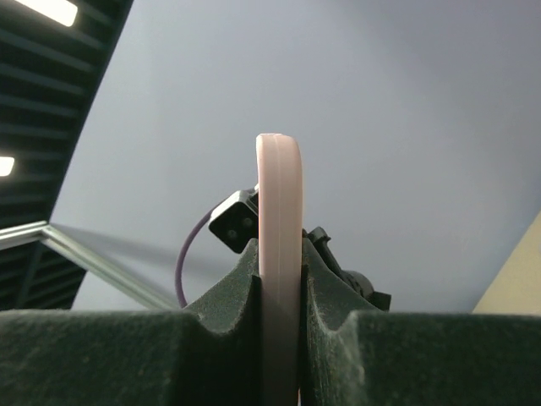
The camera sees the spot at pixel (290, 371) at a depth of 4 inches.
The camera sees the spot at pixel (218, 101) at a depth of 31 inches.
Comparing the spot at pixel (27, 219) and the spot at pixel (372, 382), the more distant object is the spot at pixel (27, 219).
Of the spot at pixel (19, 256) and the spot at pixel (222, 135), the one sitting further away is the spot at pixel (19, 256).
